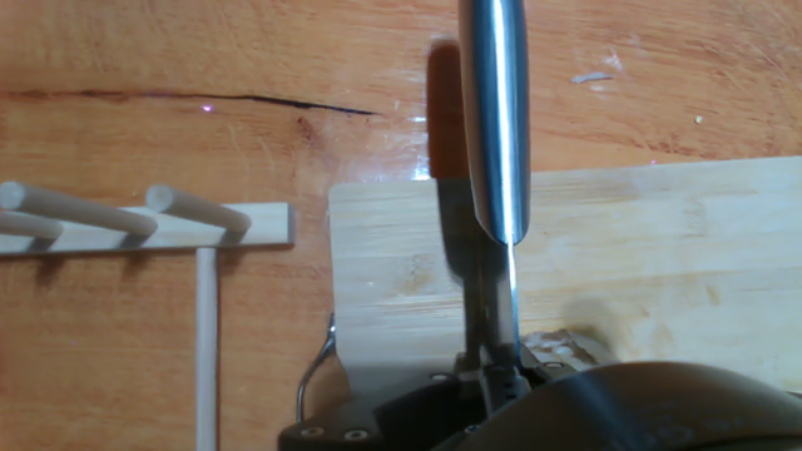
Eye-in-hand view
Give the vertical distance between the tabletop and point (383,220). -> 0.7 inches
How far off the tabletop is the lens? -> 11.2 inches
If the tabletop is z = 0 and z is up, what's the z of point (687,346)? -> 0.7 inches
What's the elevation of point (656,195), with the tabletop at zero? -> 0.7 inches
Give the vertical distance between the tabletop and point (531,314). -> 0.7 inches
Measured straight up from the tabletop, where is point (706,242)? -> 0.7 inches
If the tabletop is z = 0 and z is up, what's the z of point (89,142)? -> 0.0 inches
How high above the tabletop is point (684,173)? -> 0.7 inches
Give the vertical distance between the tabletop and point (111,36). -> 0.0 inches
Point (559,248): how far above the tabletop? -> 0.7 inches
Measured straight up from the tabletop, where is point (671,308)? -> 0.7 inches
